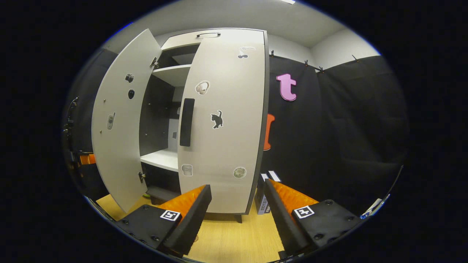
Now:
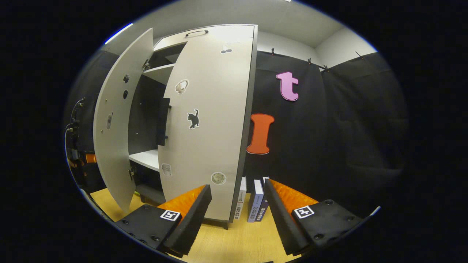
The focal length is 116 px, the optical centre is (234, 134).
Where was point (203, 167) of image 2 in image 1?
[226, 163]
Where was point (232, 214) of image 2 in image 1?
[248, 207]
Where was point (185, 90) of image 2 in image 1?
[206, 91]
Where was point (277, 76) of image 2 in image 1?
[277, 77]
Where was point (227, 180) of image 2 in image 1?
[247, 174]
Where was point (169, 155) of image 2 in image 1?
[191, 155]
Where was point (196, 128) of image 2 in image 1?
[219, 128]
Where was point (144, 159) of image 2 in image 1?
[158, 160]
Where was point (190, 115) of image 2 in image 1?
[213, 116]
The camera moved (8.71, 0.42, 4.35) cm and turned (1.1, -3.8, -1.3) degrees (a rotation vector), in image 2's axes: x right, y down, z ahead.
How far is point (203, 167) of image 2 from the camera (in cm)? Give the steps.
In image 1: (226, 163)
Lens distortion: too large to triangulate
Estimated depth ≈ 32.6 cm
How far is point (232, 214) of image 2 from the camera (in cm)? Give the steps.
In image 1: (248, 207)
Lens distortion: too large to triangulate
Estimated depth ≈ 33.7 cm
